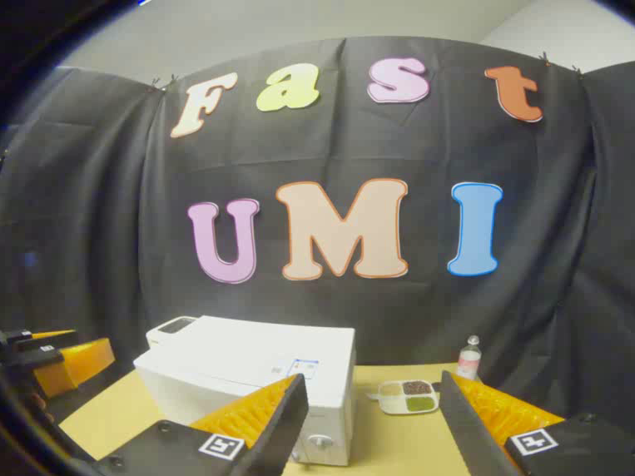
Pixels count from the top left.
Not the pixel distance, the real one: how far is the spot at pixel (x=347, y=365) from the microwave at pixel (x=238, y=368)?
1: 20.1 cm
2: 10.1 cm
1
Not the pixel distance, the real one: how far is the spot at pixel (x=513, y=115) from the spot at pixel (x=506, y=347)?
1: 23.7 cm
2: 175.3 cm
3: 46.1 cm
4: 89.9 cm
4
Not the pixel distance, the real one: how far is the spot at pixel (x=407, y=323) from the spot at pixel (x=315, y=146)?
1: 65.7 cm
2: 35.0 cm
1
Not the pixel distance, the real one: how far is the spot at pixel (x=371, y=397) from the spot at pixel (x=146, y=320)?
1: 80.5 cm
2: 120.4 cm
1
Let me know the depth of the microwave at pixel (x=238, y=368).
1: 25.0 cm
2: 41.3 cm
2
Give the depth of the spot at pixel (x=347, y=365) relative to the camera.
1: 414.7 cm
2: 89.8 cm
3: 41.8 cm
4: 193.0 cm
3
